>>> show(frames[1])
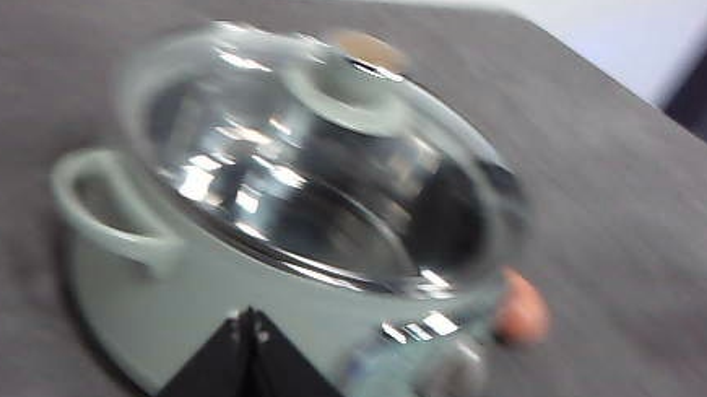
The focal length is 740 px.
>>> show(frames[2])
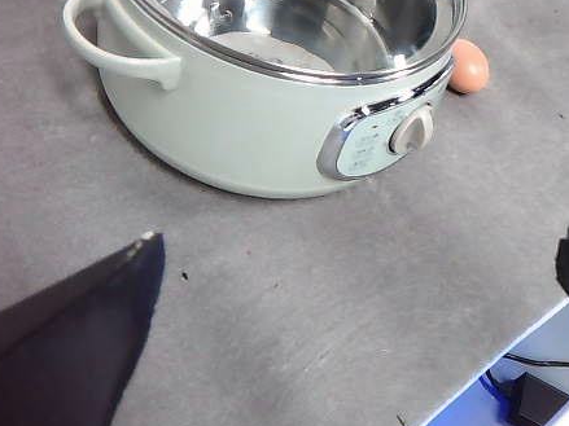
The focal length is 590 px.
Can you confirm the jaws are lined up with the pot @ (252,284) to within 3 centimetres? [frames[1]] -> Nope
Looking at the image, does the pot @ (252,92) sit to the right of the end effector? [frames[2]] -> Nope
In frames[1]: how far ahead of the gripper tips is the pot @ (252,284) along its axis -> 17.1 centimetres forward.
